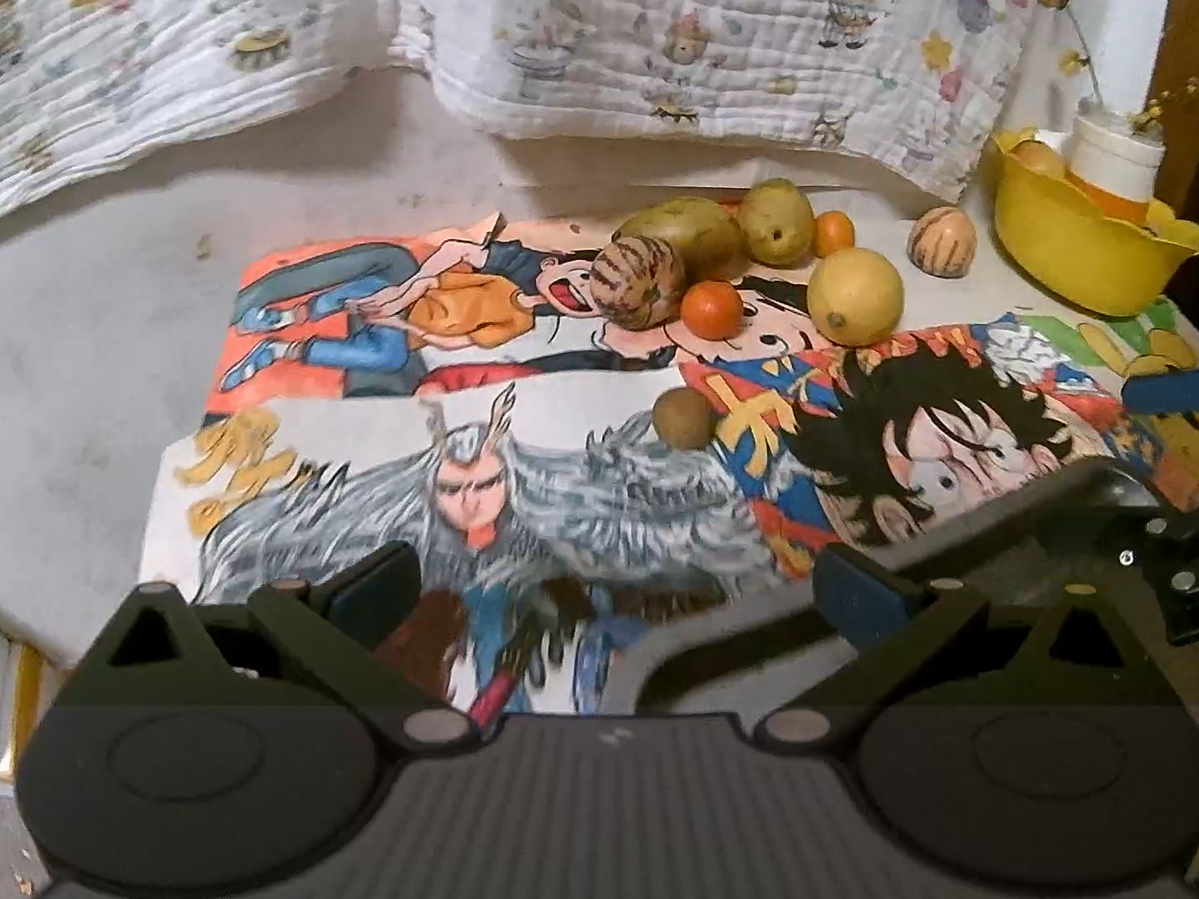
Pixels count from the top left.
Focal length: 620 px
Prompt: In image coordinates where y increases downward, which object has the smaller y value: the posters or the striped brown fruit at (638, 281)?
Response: the striped brown fruit

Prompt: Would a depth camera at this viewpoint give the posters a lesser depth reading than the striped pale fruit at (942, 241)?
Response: yes

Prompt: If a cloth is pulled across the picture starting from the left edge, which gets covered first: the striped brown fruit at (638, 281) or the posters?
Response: the posters

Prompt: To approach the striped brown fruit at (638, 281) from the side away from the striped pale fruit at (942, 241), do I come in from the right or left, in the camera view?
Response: left

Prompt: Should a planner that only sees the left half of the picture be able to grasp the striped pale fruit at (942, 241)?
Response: no

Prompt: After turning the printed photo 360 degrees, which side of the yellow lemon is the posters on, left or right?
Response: left

